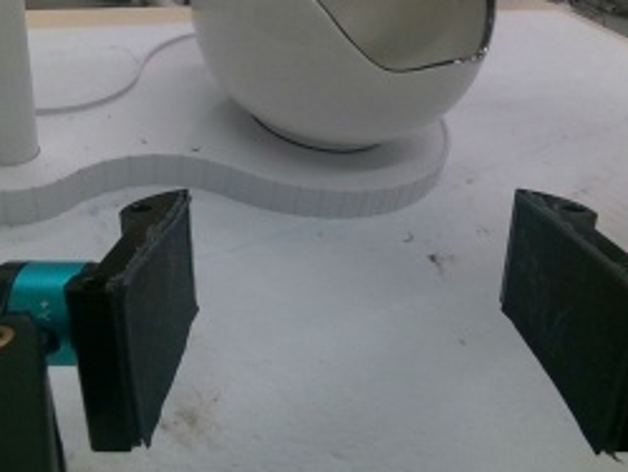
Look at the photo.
<question>Can you tell how far the surface at (583, 155) is from the camera?</question>
<answer>Approximately 352 millimetres</answer>
<question>Judge whether the surface at (583, 18) lies more than 1000 millimetres away from the camera. (yes/no)</question>
<answer>No</answer>
<question>How far from the camera would you say the surface at (475, 188) is?</question>
<answer>Approximately 291 millimetres</answer>
<question>How far is the surface at (200, 188) from where the picture was taken?</question>
<answer>Approximately 235 millimetres</answer>
<question>Between the surface at (200, 188) and the surface at (341, 422), how far is it?</question>
<answer>Approximately 118 millimetres</answer>
